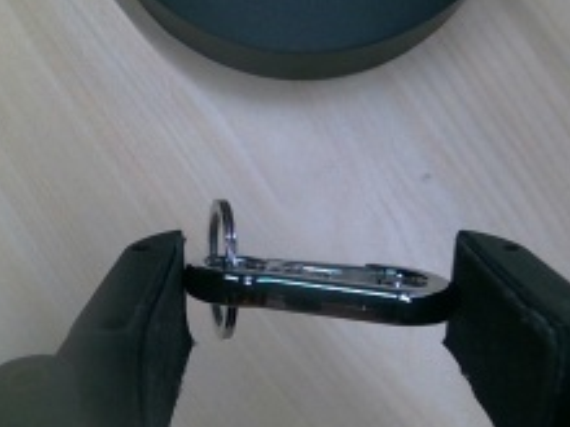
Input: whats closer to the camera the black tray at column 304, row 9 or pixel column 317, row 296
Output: pixel column 317, row 296
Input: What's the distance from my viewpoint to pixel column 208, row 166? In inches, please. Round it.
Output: 8 inches
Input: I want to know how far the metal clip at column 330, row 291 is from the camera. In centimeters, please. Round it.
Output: 9 centimeters
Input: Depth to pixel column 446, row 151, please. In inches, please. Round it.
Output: 8 inches
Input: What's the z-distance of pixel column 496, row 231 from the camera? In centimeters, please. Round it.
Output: 21 centimeters
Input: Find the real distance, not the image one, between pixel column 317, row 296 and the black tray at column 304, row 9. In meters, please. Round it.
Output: 0.15 meters
